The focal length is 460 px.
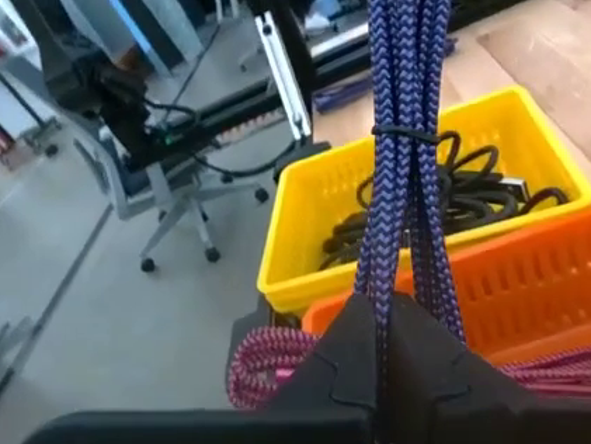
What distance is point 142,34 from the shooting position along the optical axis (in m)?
5.27

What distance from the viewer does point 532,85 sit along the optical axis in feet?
1.24

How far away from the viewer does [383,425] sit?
0.09 metres

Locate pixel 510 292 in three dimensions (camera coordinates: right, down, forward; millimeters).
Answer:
(90, 30, 182)

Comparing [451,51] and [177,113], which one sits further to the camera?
[177,113]

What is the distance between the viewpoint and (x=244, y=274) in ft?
6.10

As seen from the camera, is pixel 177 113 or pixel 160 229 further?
pixel 160 229

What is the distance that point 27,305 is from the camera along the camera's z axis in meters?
2.57

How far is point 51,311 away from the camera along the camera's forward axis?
238.4cm

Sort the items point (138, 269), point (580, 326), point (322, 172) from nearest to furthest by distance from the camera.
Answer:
point (580, 326) < point (322, 172) < point (138, 269)

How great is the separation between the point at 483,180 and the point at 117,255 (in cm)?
254.5

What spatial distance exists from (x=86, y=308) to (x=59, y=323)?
0.482ft

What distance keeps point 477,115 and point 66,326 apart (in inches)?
91.91

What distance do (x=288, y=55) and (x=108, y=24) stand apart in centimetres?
553.0

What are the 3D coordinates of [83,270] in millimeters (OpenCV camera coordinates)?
(-1159, 269, 2588)

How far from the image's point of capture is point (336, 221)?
0.30 metres

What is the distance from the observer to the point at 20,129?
18.160ft
